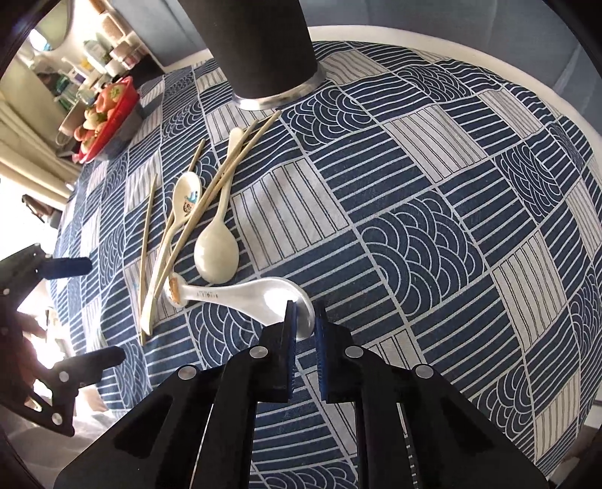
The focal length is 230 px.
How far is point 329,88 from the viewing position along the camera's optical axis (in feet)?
0.66

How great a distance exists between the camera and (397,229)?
148 mm

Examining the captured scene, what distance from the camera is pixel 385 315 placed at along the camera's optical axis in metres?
0.13

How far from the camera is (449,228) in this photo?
0.14 meters

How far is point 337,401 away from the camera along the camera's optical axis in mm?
65

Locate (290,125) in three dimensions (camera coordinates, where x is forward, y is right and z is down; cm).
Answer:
(19.7, -1.0, -11.8)

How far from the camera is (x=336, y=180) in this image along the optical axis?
0.17 metres

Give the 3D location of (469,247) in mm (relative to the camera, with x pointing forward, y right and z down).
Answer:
(130, 118, -2)

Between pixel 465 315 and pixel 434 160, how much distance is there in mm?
121

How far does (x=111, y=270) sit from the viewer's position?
213 mm

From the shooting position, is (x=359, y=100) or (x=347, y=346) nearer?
(x=347, y=346)

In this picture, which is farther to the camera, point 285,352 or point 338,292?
point 338,292

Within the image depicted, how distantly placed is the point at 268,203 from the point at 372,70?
0.682ft

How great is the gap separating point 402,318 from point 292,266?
8.1cm

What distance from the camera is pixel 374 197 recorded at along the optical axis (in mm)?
158

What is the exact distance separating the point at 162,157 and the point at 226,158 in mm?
127

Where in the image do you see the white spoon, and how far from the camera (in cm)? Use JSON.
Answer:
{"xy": [260, 297], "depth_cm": 14.7}
